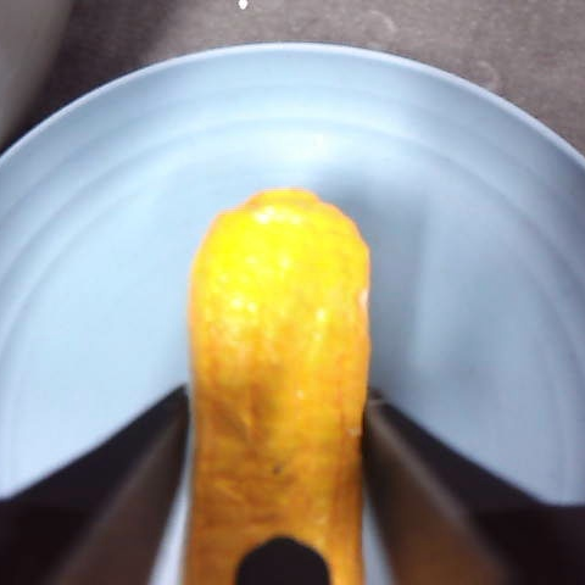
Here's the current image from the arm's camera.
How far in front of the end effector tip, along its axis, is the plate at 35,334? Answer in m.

approximately 0.027 metres

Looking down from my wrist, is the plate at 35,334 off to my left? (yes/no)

yes

